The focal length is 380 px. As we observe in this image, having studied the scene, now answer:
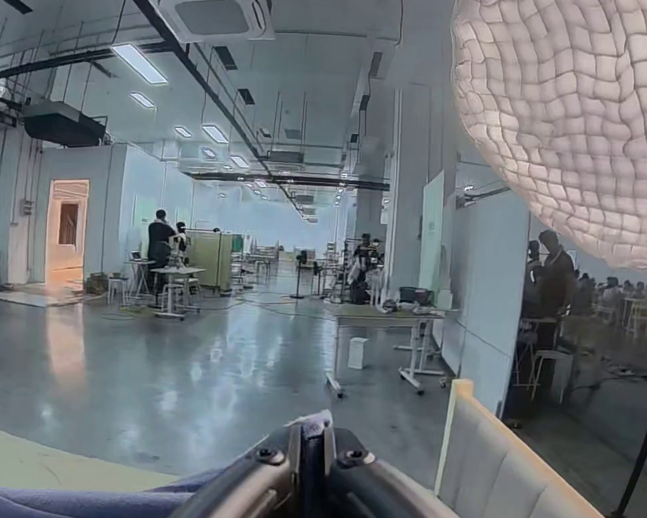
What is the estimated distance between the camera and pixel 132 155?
22.054 ft

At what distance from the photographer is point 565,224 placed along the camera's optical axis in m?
0.902

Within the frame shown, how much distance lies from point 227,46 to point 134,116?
2.379 meters

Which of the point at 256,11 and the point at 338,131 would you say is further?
the point at 338,131

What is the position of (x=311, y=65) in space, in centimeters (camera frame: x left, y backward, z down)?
(21.1, -689.3, -380.1)

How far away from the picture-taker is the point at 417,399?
313.5 centimetres

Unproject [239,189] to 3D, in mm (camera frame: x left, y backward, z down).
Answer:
(1604, -7099, -1326)

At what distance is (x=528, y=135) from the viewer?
83.3 centimetres

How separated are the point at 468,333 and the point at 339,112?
5710mm

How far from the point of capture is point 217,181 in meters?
7.053

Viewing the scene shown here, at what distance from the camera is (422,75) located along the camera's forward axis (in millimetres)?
6081

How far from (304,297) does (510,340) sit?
4557mm

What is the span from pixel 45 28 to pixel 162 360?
5569mm

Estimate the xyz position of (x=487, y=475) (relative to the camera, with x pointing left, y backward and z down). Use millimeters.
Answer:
(-397, -762, 510)

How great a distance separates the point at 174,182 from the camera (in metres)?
7.091

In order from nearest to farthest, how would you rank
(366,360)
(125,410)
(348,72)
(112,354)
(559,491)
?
(559,491), (125,410), (112,354), (366,360), (348,72)

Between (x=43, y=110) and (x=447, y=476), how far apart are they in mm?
7494

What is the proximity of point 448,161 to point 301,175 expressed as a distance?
2780mm

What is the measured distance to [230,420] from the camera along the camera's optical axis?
2517 mm

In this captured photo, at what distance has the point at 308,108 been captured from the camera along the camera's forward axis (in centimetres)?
756.4

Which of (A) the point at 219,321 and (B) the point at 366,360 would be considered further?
(A) the point at 219,321

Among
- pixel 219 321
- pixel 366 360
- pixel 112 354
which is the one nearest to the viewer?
pixel 112 354
